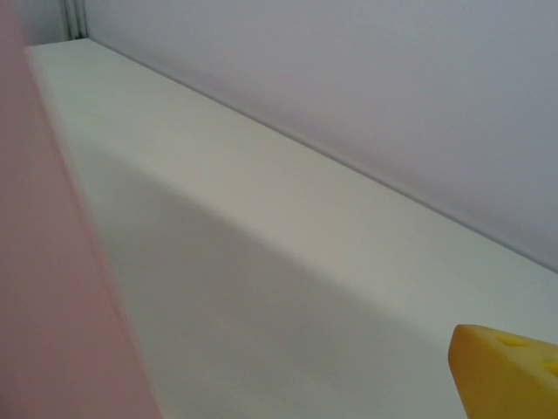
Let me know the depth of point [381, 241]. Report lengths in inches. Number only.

17.8

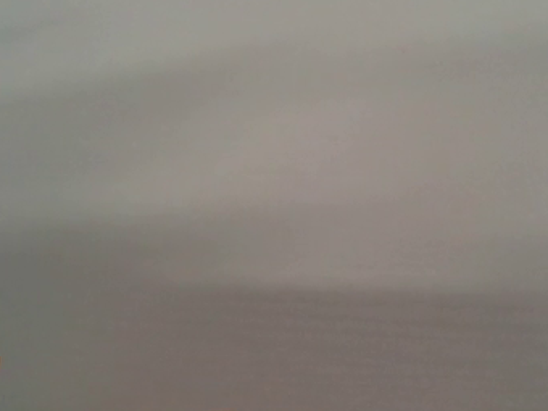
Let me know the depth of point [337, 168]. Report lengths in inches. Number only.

9.6

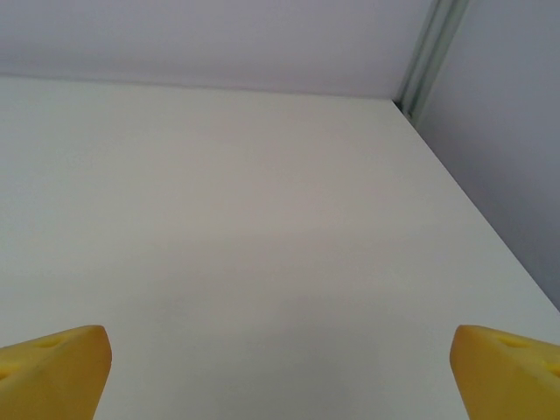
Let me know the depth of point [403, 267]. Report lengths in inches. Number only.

11.1

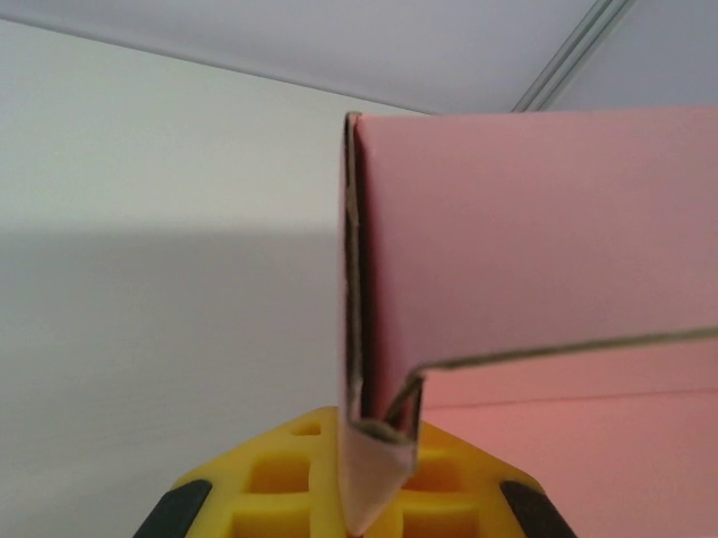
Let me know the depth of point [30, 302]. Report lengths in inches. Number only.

9.1

